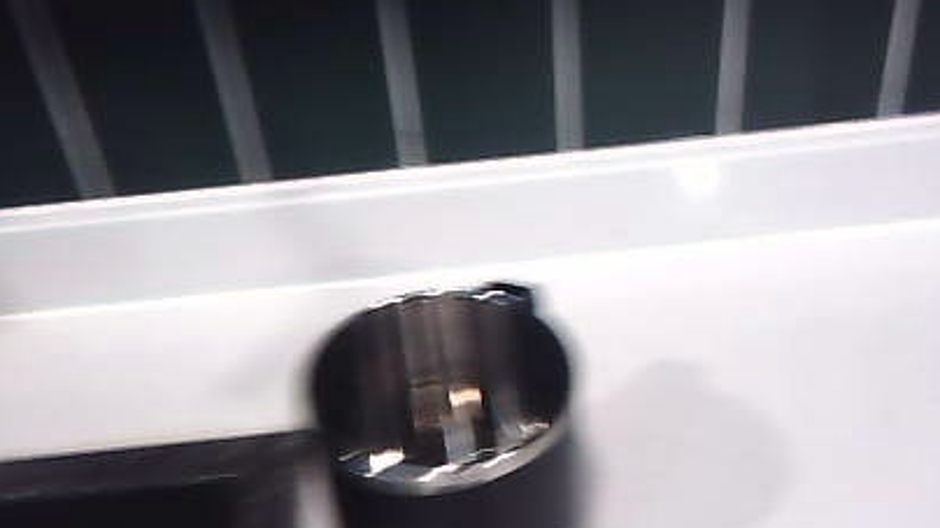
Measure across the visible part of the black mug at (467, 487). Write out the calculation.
Actual size ≈ 7.1 cm
Edges: (337, 503), (575, 475)
Apparent size = √((575 − 337)² + (503 − 475)²) = 240 px
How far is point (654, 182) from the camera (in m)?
0.51
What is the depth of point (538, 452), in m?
0.29
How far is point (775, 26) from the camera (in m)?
0.48
